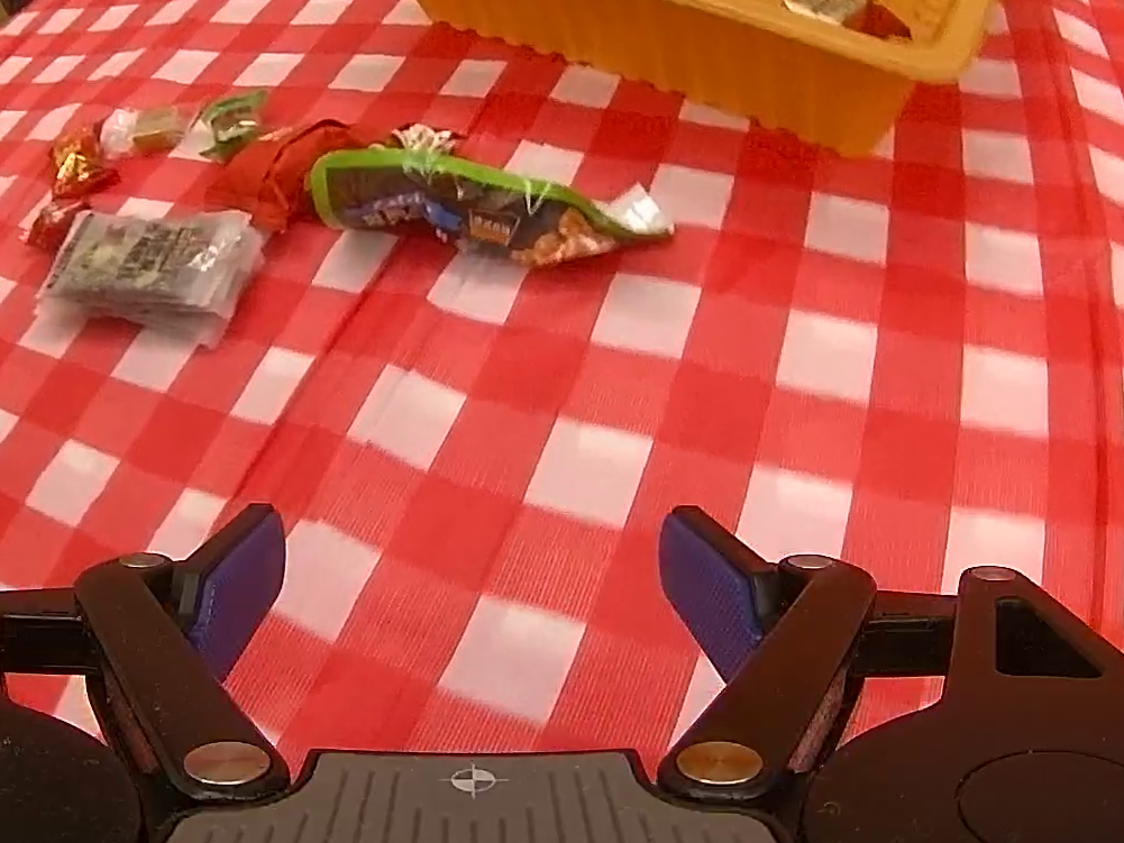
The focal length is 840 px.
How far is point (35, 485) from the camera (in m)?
0.250
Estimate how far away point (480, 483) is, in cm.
22.4
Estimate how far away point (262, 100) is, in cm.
35.6
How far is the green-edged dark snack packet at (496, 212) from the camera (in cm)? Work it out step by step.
Real size ≈ 11.2 cm
Opposite edges: (310, 182), (663, 239)
Size in pixels = √((663 - 310)² + (239 - 182)²) = 358 px
Distance from the camera = focal length · real size / size in pixels = 840 · 11.2 / 358 = 26.3 cm
